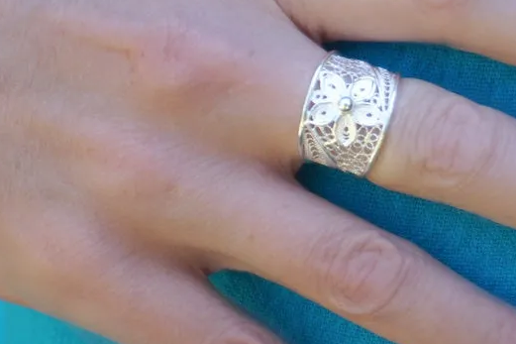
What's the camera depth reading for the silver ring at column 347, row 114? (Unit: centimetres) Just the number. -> 29.4
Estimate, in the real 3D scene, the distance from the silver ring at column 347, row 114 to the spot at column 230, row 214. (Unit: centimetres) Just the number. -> 2.9
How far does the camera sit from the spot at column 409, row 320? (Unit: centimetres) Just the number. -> 30.0
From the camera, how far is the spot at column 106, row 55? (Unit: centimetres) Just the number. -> 30.3
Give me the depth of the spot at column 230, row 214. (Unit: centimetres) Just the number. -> 30.3
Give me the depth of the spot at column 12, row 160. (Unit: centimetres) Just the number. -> 30.8
